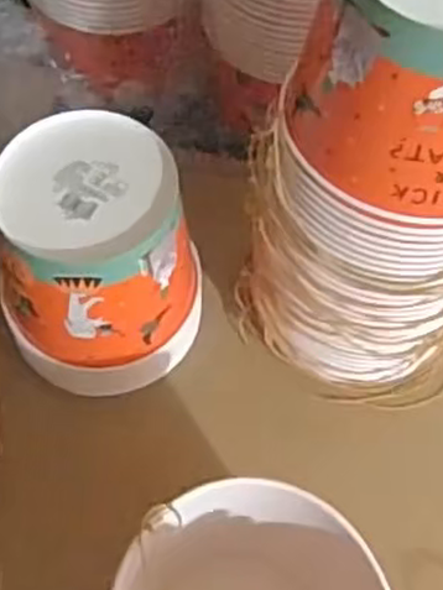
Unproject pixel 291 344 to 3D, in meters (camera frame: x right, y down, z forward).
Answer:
(0.054, 0.037, 0.692)

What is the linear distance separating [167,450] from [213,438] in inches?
1.45

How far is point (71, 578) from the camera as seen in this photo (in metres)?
0.65

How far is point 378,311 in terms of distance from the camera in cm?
59.7

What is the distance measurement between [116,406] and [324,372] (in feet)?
0.55

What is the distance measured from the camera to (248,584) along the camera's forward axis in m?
0.60

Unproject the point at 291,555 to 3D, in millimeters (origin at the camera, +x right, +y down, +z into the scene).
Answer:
(46, 176, 622)

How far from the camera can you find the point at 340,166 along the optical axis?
1.657ft

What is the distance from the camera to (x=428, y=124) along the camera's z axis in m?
0.45

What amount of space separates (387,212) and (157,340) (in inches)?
8.68

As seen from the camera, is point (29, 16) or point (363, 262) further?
point (29, 16)

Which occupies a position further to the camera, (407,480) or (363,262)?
(407,480)

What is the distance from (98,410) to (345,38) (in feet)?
1.22

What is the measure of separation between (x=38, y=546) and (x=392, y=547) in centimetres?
25.7

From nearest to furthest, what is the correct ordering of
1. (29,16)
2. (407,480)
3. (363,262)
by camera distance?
(363,262)
(407,480)
(29,16)

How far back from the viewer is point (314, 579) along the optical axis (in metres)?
0.63

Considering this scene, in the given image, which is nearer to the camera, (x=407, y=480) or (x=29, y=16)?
(x=407, y=480)

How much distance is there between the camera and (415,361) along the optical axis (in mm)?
695

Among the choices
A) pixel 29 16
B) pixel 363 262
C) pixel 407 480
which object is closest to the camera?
pixel 363 262

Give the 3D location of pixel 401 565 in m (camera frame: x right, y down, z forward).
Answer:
(0.126, 0.189, 0.651)

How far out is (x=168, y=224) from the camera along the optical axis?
1.905ft

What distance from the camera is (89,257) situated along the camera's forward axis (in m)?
0.56

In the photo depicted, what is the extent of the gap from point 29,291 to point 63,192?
0.07m
